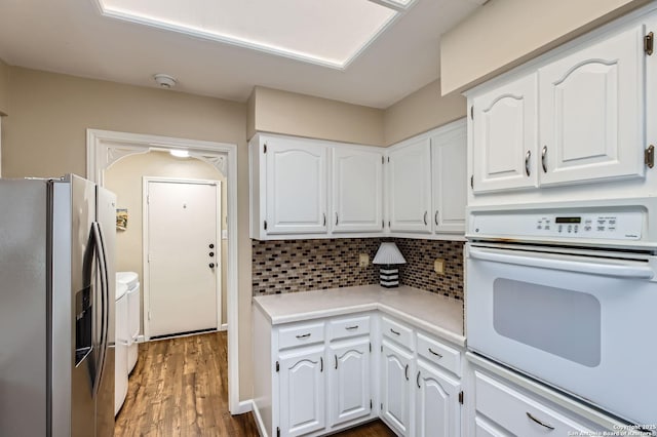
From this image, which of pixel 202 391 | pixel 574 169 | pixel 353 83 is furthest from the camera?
pixel 202 391

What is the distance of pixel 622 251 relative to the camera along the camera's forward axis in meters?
0.96

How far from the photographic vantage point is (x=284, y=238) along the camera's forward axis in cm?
226

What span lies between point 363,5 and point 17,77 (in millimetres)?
2116

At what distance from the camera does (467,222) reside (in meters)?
1.50

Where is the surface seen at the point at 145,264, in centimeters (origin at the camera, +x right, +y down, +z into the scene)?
(-228, 57, 384)

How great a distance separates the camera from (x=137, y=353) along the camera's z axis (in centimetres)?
328

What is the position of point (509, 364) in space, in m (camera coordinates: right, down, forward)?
(0.76, 0.62, 1.30)

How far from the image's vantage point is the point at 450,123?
6.58 feet

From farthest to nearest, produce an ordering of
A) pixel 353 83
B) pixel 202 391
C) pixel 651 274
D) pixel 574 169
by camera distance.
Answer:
1. pixel 202 391
2. pixel 353 83
3. pixel 574 169
4. pixel 651 274

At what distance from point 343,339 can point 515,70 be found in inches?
70.9

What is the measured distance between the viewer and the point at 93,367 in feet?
4.59

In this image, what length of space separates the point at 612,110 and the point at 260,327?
2.20 m

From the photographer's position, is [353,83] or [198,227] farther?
[198,227]

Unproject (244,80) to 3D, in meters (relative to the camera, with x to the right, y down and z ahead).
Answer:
(-0.57, -0.94, 2.09)

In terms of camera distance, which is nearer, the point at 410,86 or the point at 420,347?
the point at 420,347

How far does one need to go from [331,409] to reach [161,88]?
2.54m

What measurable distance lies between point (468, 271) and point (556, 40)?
0.99m

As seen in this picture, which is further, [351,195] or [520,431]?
[351,195]

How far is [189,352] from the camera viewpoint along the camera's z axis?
140 inches

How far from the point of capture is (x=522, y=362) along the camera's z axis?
4.08ft

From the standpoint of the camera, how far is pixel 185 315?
4.04 metres

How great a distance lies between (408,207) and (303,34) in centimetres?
138
